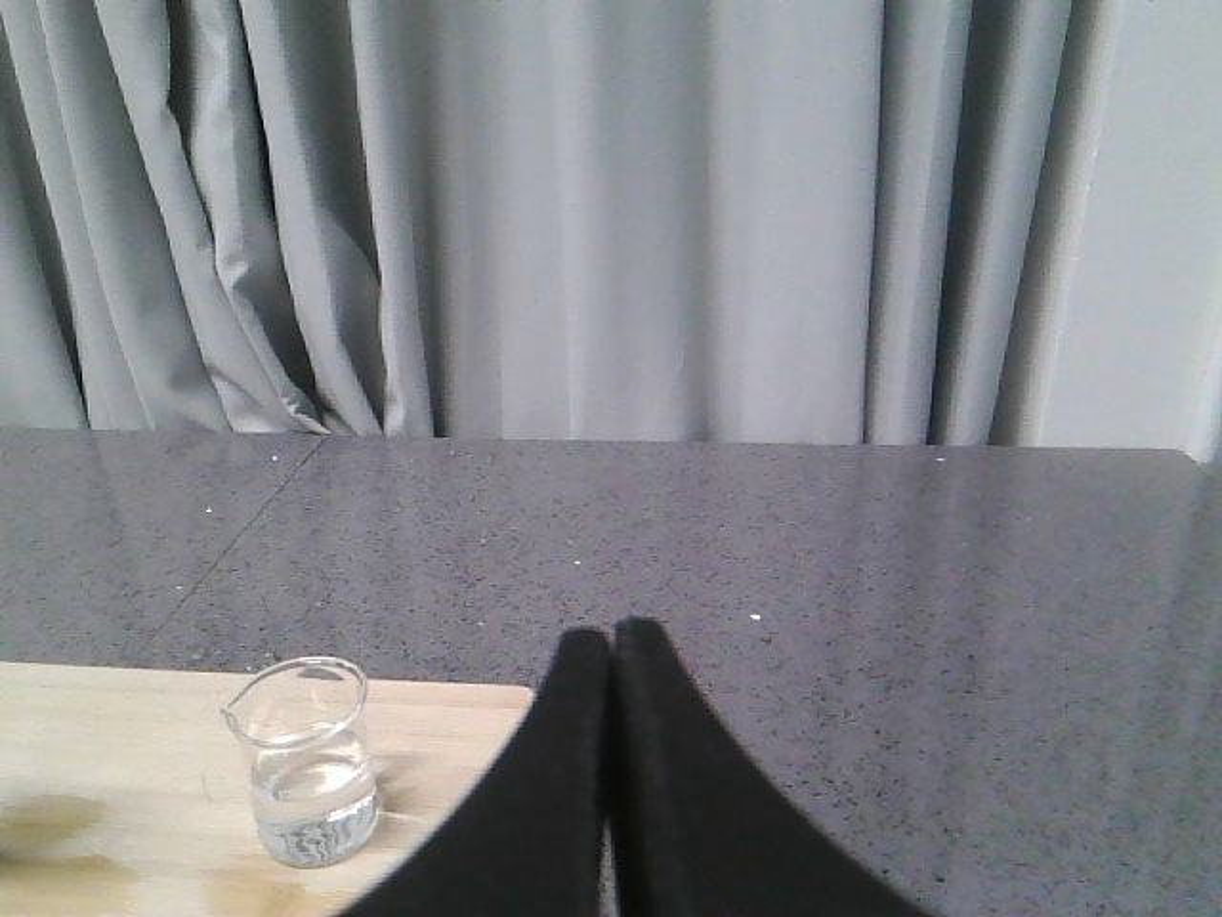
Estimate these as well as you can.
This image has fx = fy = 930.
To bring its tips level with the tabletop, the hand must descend 8.9 in.
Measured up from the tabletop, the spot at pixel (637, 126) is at 9.5 in.
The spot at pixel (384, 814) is 0.7 in above the tabletop.
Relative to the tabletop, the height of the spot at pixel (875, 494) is 0.0 in.
